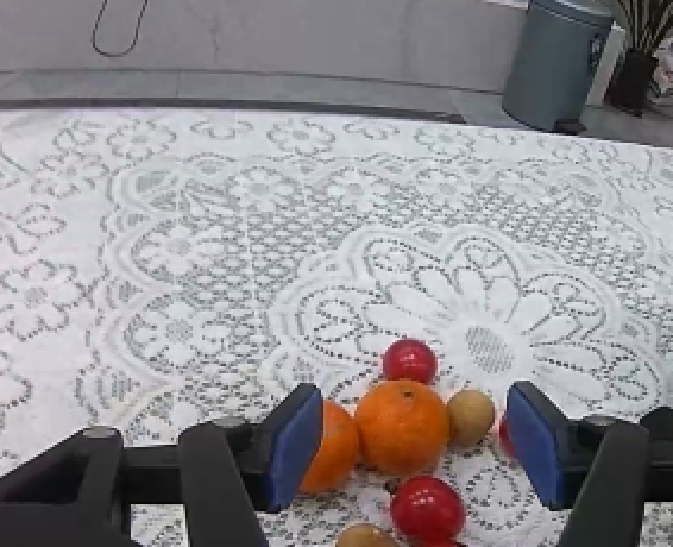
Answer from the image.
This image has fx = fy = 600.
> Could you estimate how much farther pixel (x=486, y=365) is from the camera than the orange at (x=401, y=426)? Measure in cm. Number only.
7.6
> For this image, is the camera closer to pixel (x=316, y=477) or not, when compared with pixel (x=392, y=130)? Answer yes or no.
yes
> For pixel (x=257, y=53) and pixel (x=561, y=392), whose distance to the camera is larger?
pixel (x=257, y=53)
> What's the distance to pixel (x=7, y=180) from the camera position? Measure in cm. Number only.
40.9
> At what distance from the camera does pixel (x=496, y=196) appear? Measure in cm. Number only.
48.5
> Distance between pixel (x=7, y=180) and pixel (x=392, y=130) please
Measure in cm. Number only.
34.7
